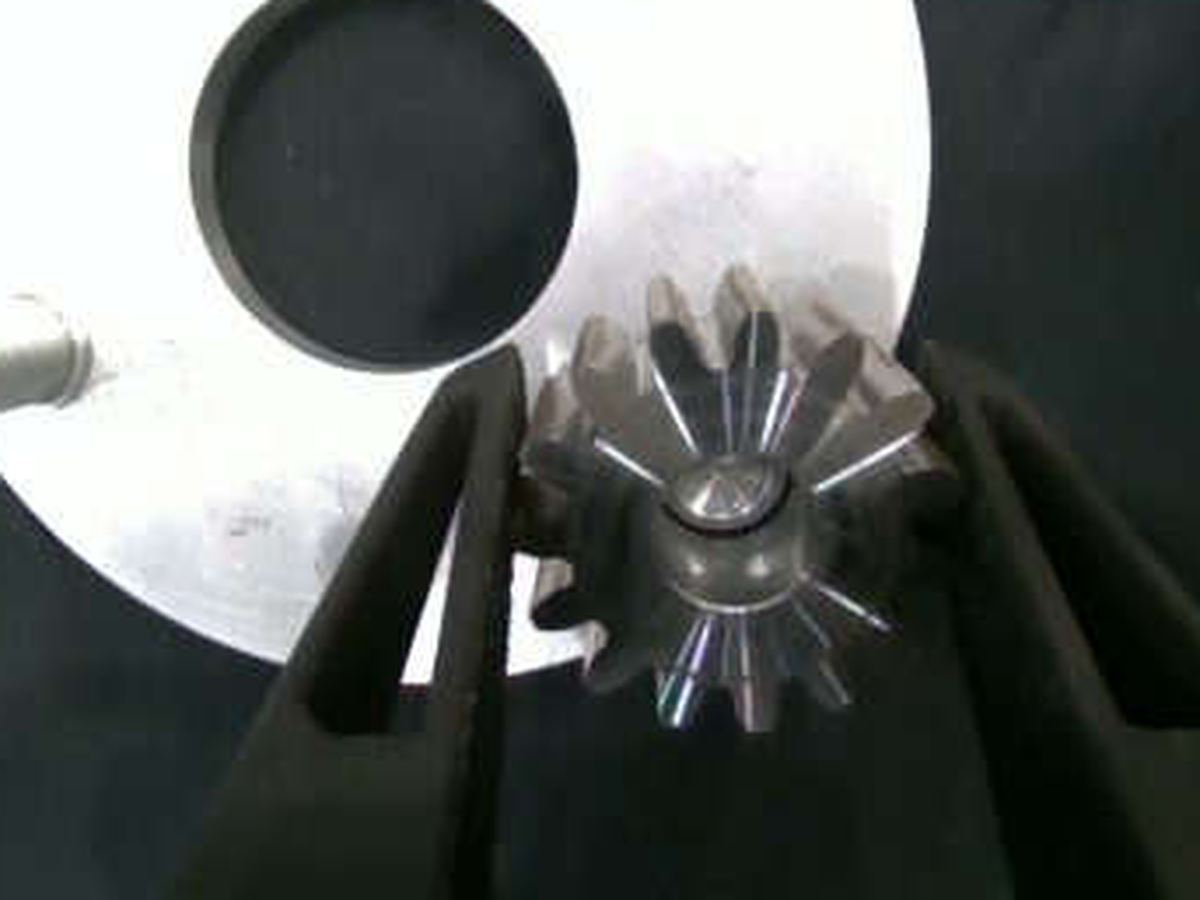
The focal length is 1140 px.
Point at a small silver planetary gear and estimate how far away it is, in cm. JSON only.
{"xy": [739, 467], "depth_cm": 10.3}
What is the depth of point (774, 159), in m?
0.142
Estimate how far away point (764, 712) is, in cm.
10.9
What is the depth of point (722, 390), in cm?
10.3
